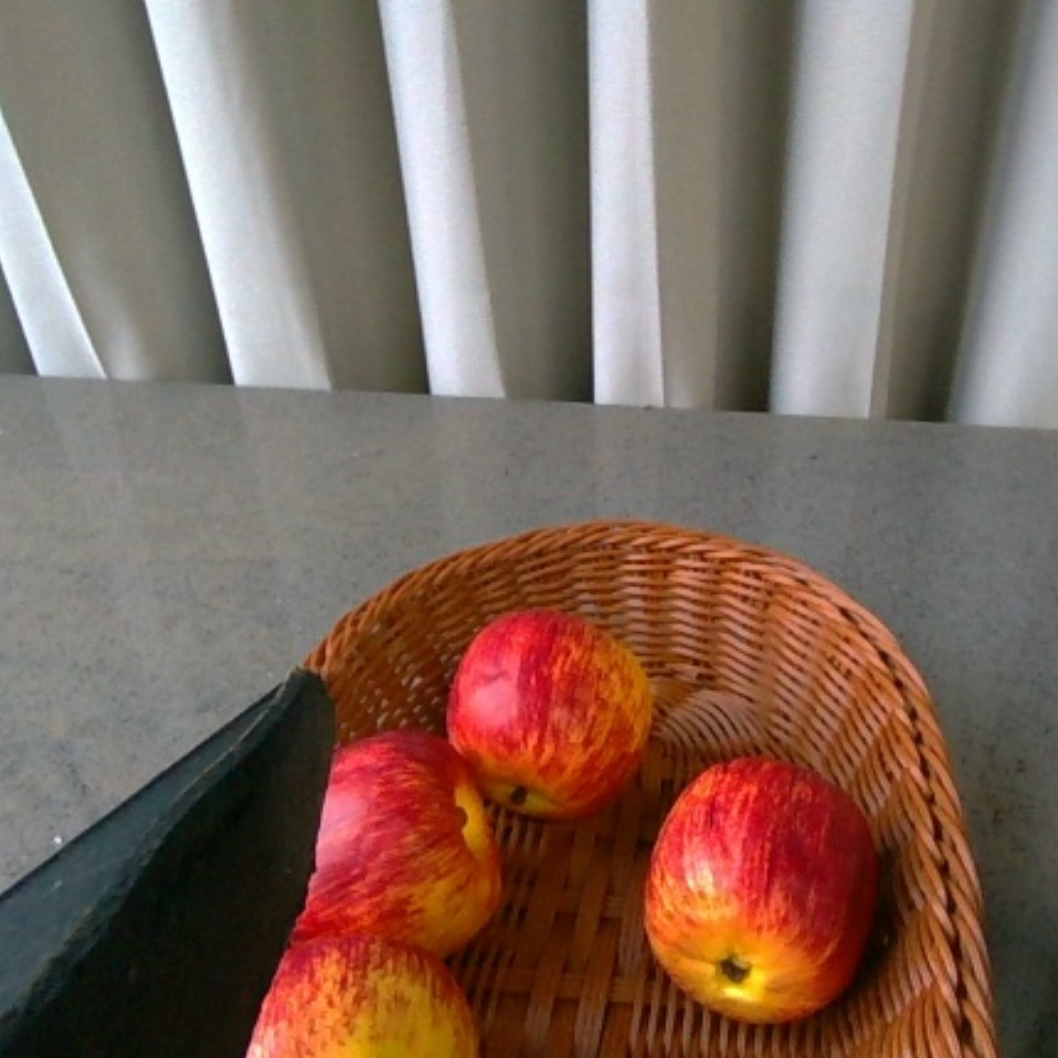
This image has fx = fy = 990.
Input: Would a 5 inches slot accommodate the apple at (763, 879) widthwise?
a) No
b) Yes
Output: b) Yes
